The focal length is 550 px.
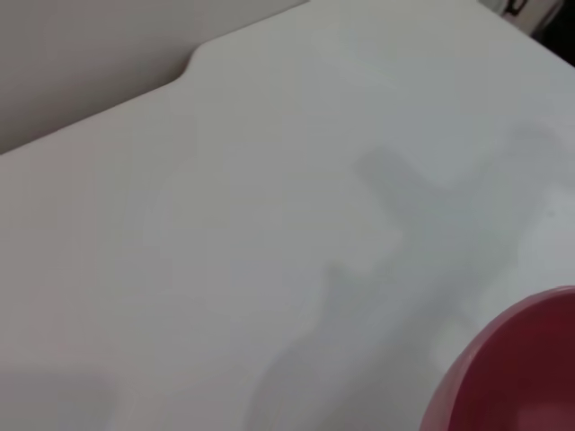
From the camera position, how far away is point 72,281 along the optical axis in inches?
11.58

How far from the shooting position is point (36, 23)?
319 millimetres

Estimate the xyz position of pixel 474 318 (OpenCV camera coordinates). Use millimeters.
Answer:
(124, 65, 354)

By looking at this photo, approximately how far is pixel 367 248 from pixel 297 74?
177mm

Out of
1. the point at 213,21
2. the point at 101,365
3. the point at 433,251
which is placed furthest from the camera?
the point at 213,21

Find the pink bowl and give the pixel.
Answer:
[520, 376]

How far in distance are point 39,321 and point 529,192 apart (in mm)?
375

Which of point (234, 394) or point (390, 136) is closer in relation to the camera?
point (234, 394)

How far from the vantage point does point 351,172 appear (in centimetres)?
40.6

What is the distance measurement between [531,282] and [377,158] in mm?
141

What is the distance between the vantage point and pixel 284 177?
385 mm

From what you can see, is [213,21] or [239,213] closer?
[239,213]

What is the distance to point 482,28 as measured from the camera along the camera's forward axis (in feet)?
2.00

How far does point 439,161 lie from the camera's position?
444 mm

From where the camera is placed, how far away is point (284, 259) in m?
0.34

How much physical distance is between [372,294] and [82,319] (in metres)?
0.17

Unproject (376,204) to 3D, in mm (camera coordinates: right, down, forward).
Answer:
(69, -10, 394)

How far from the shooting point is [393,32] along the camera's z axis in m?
0.55
